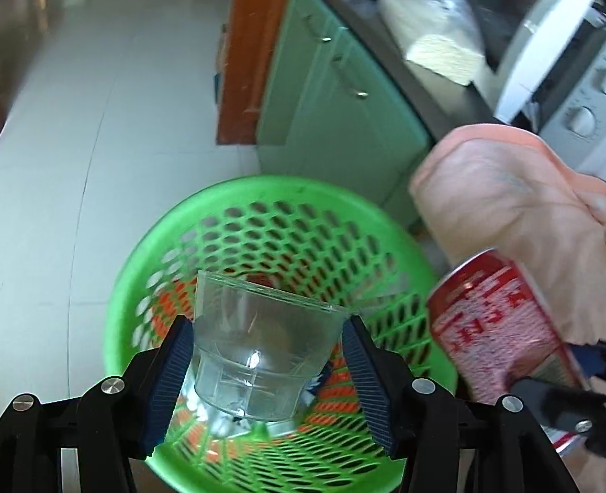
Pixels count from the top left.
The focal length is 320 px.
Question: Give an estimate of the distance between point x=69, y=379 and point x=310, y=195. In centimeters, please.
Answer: Approximately 92.4 centimeters.

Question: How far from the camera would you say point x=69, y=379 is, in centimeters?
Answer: Roughly 71.7 centimeters from the viewpoint.

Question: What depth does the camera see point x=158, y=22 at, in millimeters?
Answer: Looks like 1790 millimeters.

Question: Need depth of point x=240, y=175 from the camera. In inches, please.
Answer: About 49.0 inches.

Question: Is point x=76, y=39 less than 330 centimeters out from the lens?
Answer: yes

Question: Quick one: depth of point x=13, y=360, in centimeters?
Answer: It's roughly 66.1 centimeters from the lens.

